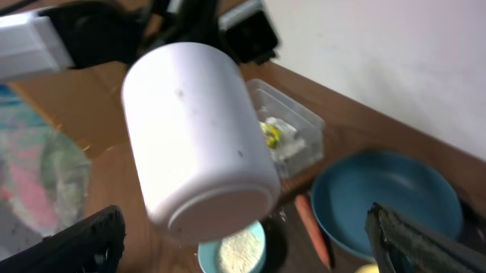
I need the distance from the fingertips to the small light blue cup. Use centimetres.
40.0
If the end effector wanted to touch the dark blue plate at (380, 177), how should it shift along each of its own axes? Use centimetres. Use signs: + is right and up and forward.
25.2, -18.3, 30.3
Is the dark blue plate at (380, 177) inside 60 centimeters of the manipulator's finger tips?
Yes
